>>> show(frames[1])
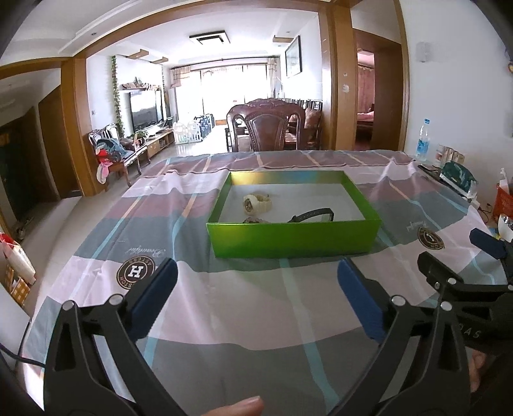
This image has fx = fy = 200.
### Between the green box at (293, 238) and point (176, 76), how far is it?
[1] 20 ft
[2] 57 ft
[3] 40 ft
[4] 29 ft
1

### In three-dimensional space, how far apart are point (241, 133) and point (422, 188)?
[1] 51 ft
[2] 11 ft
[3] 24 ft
2

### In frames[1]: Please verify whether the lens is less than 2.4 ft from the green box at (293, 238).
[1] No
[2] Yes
2

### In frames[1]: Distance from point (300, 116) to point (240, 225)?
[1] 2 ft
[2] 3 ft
2

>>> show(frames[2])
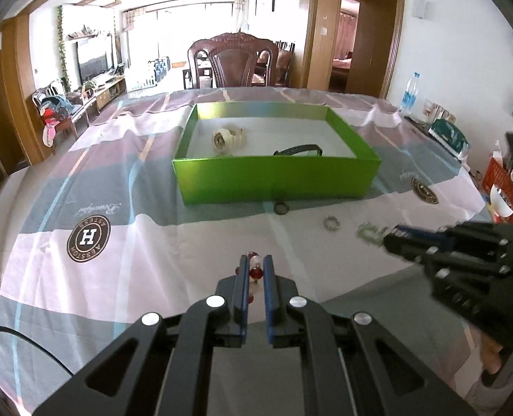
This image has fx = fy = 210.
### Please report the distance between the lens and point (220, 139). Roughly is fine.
1 ft

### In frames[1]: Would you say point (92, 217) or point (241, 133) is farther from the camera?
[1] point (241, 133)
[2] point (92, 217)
1

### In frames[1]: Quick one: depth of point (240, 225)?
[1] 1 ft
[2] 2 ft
1

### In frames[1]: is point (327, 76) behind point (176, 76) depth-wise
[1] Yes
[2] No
2

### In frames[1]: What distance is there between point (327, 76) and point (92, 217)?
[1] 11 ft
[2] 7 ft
1

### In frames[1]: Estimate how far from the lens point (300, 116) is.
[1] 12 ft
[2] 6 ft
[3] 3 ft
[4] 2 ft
3

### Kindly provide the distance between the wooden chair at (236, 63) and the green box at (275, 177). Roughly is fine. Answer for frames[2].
3 ft

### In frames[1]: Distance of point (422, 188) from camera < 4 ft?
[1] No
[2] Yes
2

